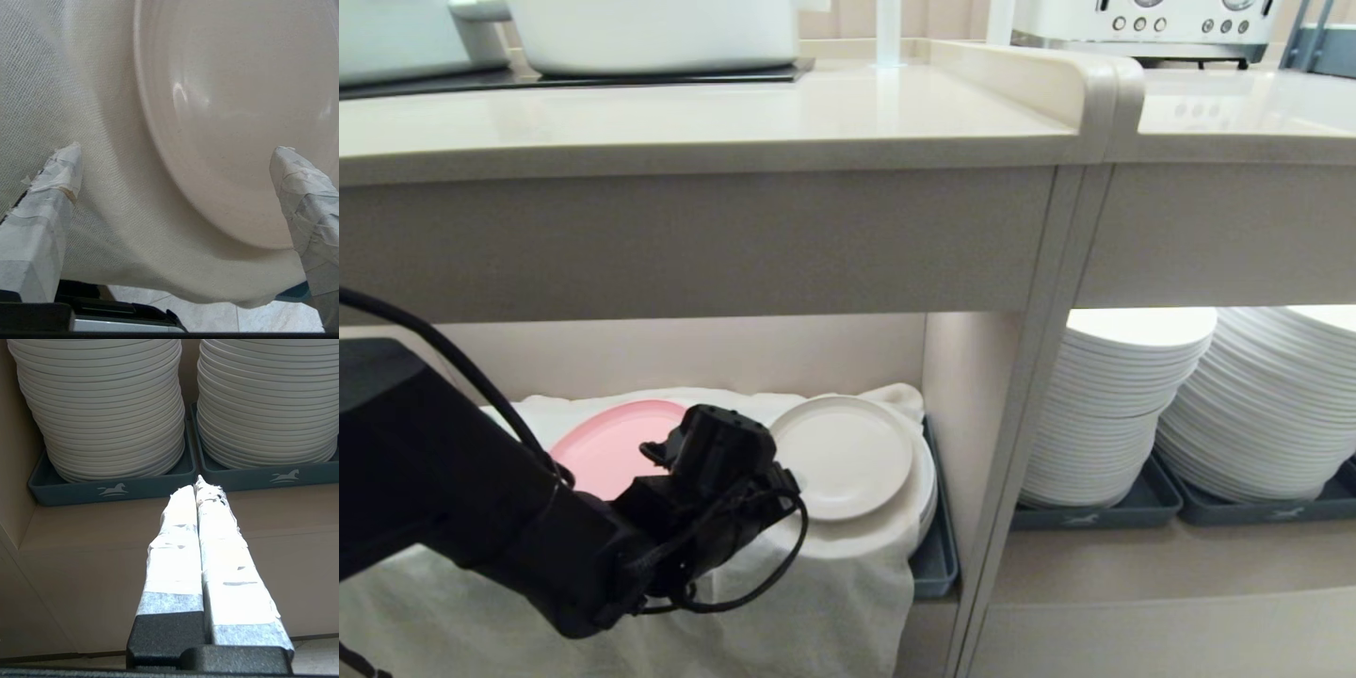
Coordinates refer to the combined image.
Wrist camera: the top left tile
The depth of the plate at [265, 108] is 192 mm.
In the real scene, the plate at [265, 108] and the spot at pixel [10, 120] are separated by 145 mm, point to point.
The image puts the spot at pixel [217, 190] at a depth of 162 mm.
From the camera's viewpoint, the closer of the spot at pixel [10, 120] and the spot at pixel [258, 148] is the spot at pixel [10, 120].
Judging by eye, the spot at pixel [81, 157] is 120 mm from the camera.
The depth of the spot at pixel [31, 16] is 110 mm.
